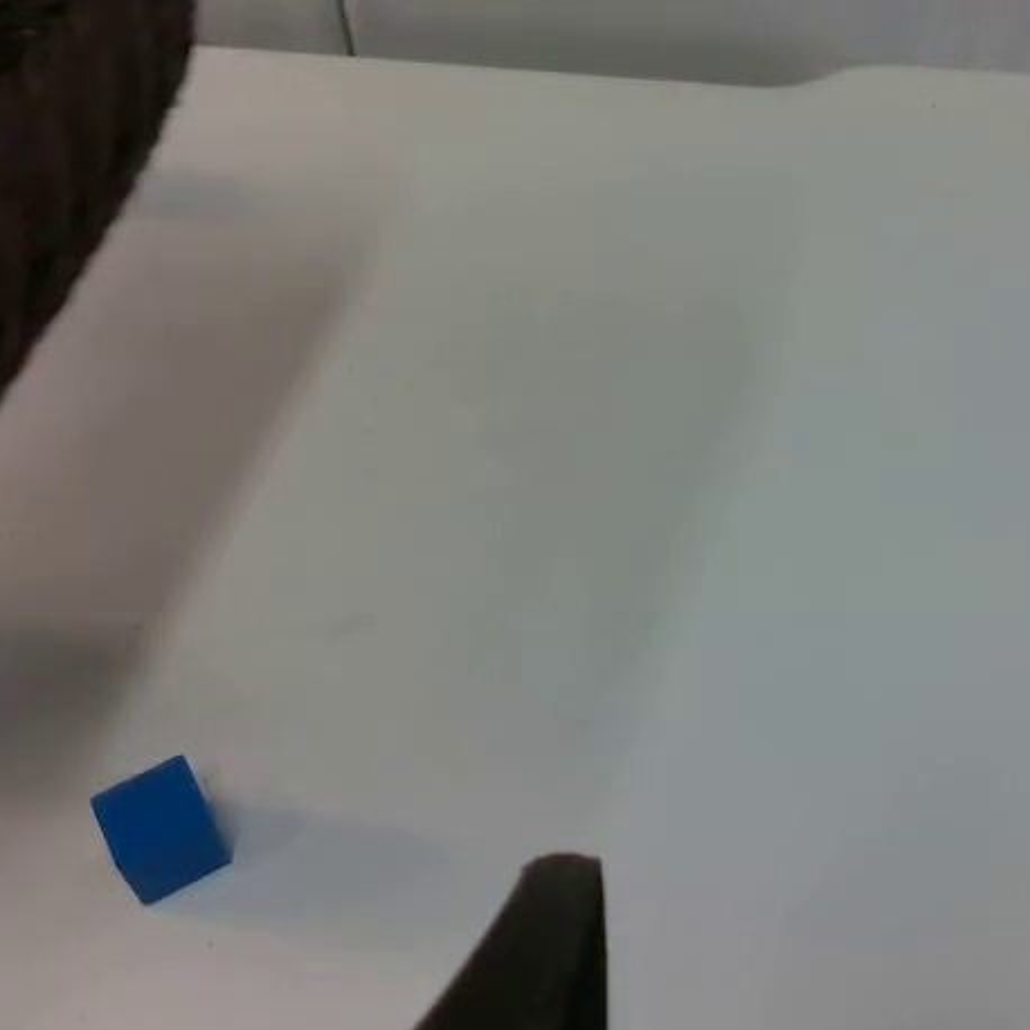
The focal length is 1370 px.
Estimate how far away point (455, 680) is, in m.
0.475
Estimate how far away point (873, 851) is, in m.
0.429
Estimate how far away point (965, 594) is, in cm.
49.4
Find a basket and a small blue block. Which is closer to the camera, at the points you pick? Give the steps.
Basket: pixel (19, 190), depth ≈ 32.6 cm
Small blue block: pixel (158, 826), depth ≈ 40.6 cm
Compare the depths: 32.6 < 40.6
Answer: basket
